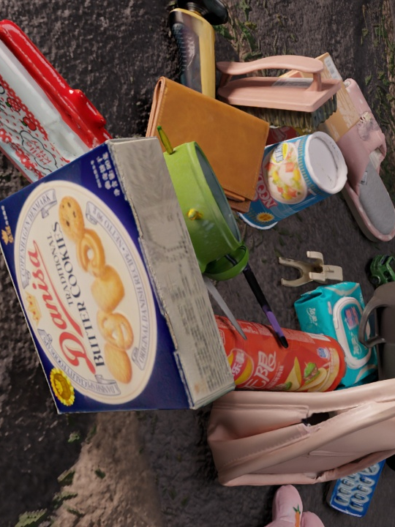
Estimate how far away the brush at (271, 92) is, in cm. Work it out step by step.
Opposite edges: (217, 68), (341, 85)
True size across the view ≈ 13.8 cm
Size in pixels = √((341 − 217)² + (85 − 68)²) = 125 px
Focal length ≈ 670 px
Distance from the camera = focal length × true size ÷ size in pixels = 670 × 13.8 ÷ 125 = 74.0 cm
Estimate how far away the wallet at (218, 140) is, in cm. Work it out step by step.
Opposite edges: (147, 120), (260, 169)
True size across the view ≈ 12.6 cm
Size in pixels = √((260 − 147)² + (169 − 120)²) = 123 px
Distance from the camera = focal length × true size ÷ size in pixels = 670 × 12.6 ÷ 123 = 68.6 cm
